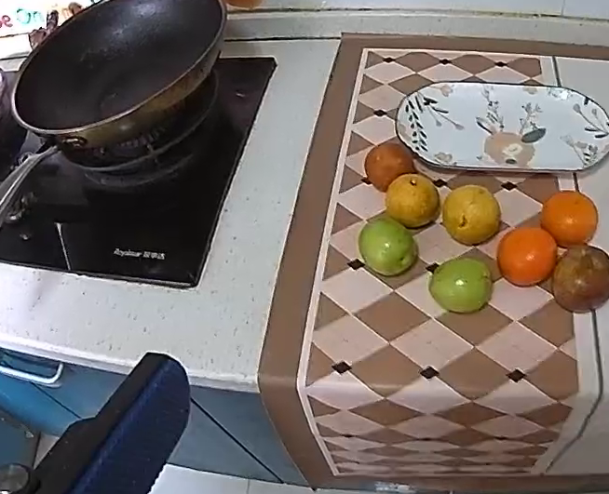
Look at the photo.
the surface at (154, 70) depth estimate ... 769 millimeters
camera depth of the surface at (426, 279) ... 584 millimeters
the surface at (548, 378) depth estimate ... 496 millimeters
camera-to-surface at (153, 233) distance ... 675 millimeters
